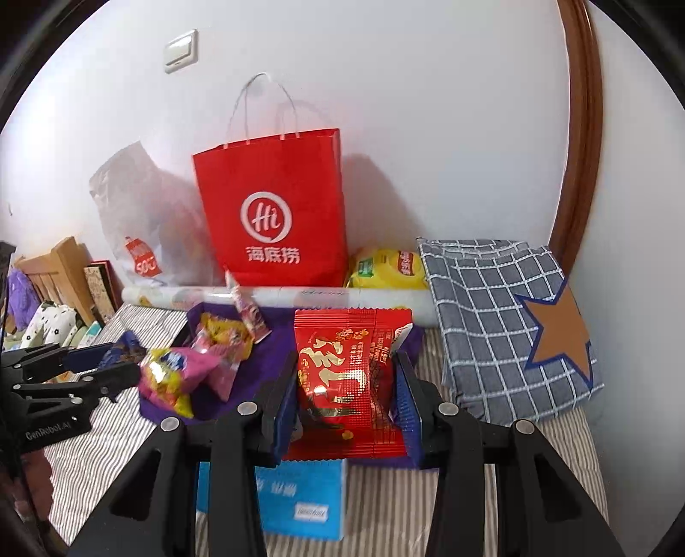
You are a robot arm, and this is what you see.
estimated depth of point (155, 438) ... 5.3 cm
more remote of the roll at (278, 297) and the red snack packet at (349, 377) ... The roll
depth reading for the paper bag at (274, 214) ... 37.1 cm
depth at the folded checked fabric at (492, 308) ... 35.4 cm
